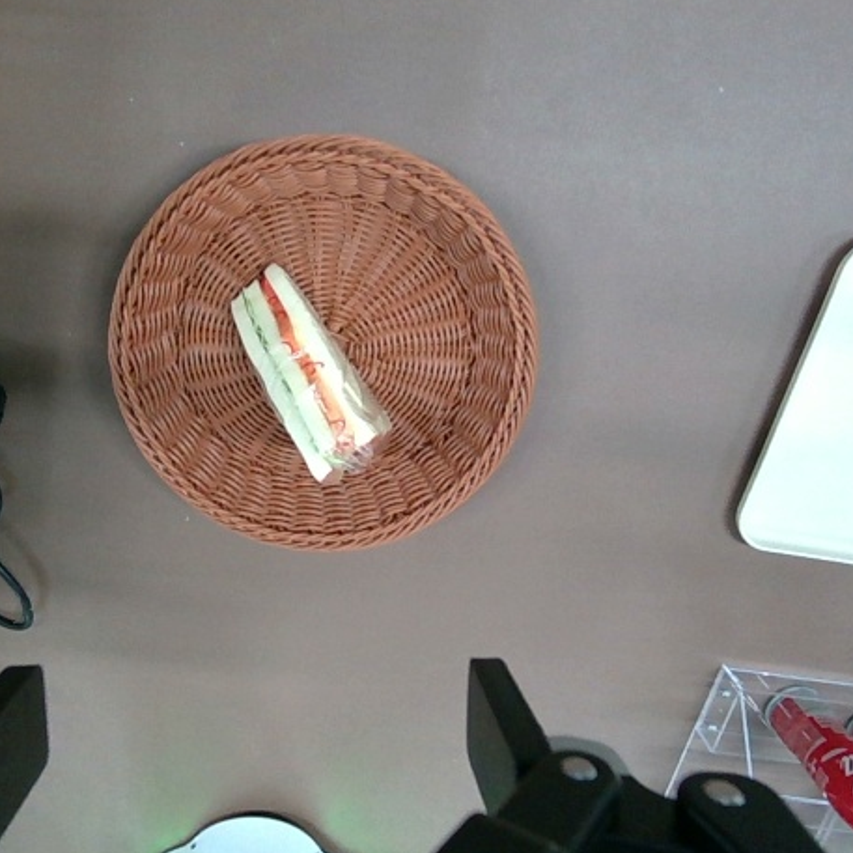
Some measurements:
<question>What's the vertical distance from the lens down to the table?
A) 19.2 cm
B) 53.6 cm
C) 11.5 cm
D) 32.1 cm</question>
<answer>B</answer>
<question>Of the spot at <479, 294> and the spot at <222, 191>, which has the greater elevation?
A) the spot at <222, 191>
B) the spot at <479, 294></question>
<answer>A</answer>
